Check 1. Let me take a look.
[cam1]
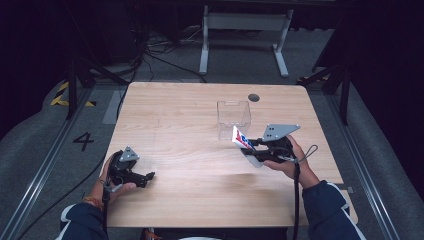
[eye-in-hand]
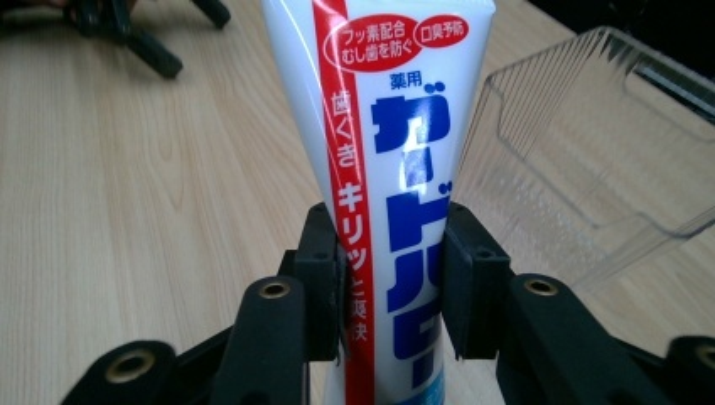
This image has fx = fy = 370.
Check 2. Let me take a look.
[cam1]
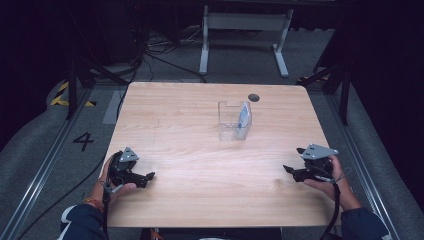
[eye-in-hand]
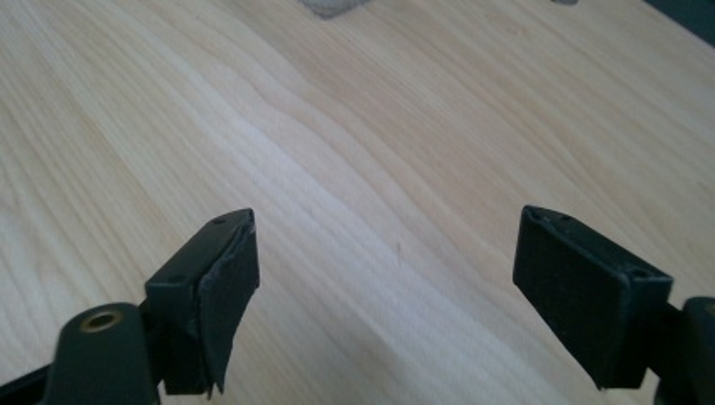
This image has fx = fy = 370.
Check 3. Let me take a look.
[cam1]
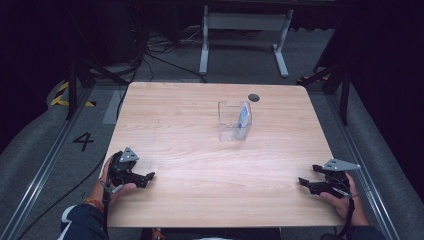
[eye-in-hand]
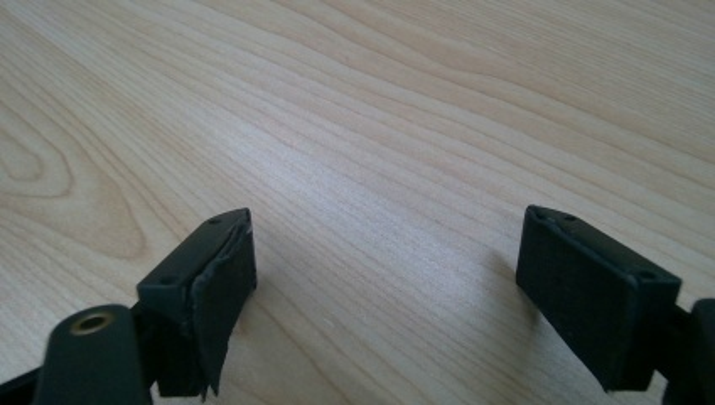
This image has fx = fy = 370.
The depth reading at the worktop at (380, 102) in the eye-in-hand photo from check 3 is 14.2 cm.
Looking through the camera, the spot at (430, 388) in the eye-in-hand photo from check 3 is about 9.7 cm away.
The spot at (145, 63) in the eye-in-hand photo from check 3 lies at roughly 15.1 cm from the camera.
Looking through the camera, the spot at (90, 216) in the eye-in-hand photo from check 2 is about 13.8 cm away.
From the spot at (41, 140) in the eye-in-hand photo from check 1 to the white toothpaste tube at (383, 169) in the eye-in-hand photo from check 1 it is 32.1 cm.
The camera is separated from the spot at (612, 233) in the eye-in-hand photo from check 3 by 11.9 cm.
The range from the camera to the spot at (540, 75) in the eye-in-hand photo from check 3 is 15.1 cm.
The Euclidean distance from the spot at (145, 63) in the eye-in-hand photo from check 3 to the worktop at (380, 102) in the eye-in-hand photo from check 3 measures 9.9 cm.
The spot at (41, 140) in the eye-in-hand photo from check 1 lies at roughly 27.7 cm from the camera.
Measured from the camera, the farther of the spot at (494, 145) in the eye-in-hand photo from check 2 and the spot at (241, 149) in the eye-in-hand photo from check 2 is the spot at (494, 145) in the eye-in-hand photo from check 2.
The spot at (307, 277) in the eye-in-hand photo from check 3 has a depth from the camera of 11.0 cm.
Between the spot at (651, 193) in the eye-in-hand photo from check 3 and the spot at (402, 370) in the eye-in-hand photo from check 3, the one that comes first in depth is the spot at (402, 370) in the eye-in-hand photo from check 3.
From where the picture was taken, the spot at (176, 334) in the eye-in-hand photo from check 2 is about 6.3 cm away.
